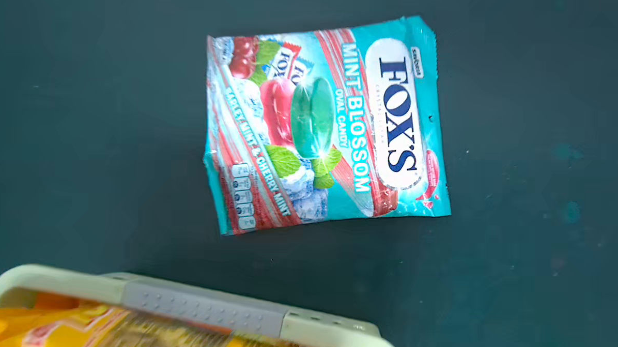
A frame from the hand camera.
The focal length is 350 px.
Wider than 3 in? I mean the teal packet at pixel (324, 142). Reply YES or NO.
YES
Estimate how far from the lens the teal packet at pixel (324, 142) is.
I'd estimate 10 in.
